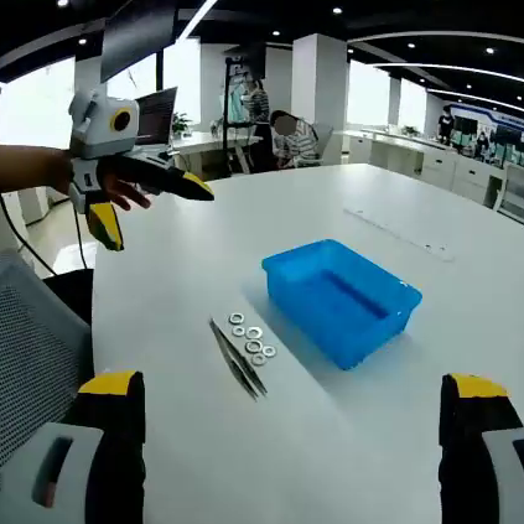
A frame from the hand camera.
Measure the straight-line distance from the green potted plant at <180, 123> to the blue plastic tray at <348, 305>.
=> Around 3.282 m.
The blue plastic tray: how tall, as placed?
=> Around 0.056 m.
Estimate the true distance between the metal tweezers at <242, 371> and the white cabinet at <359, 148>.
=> Around 3.356 m.
